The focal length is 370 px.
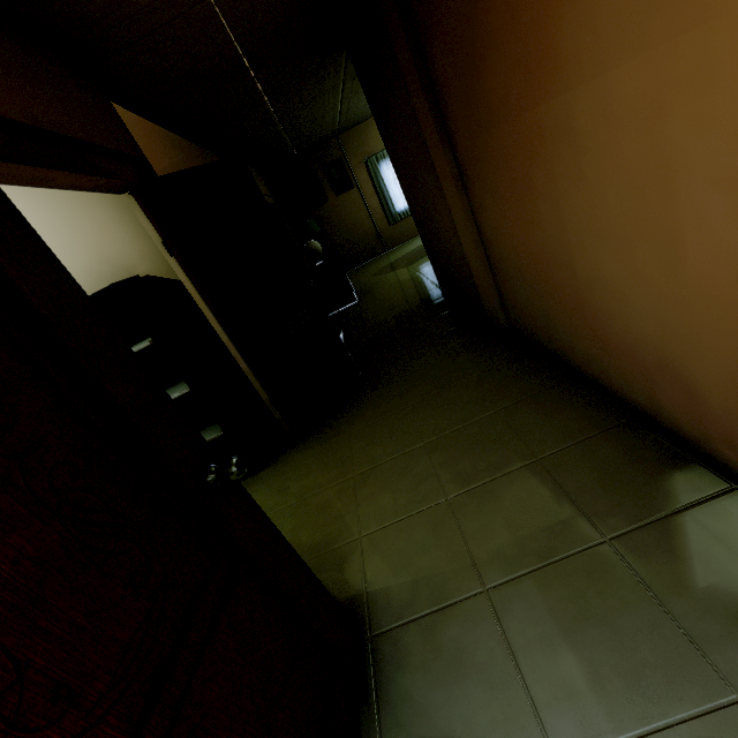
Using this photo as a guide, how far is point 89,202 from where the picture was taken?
244cm

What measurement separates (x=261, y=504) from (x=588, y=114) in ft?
8.87

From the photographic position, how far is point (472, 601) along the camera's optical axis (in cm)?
143

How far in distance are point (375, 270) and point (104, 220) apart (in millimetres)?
6015

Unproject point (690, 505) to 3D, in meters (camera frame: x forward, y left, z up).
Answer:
(1.38, -1.20, -0.51)

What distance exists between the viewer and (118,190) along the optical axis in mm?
2213

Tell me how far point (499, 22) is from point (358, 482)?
7.64 feet

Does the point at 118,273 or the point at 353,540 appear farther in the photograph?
the point at 118,273

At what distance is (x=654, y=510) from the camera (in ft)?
4.65

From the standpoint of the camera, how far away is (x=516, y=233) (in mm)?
2137

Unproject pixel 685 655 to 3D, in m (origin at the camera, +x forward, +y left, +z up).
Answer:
(1.05, -0.90, -0.82)

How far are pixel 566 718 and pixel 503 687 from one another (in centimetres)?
18

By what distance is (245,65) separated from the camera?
3.16 meters

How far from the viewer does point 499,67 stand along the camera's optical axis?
1.57 m

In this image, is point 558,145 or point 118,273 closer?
point 558,145

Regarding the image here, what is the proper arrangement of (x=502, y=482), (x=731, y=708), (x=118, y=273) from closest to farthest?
(x=731, y=708) → (x=502, y=482) → (x=118, y=273)

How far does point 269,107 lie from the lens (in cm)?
445

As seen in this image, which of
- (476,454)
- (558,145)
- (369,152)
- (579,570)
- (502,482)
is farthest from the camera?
(369,152)

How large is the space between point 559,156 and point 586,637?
5.68 ft

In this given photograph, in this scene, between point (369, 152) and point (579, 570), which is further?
point (369, 152)

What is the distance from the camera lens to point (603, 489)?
1578 millimetres

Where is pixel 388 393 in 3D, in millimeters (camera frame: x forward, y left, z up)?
(3131, -161, -210)

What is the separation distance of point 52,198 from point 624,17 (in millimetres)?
3103
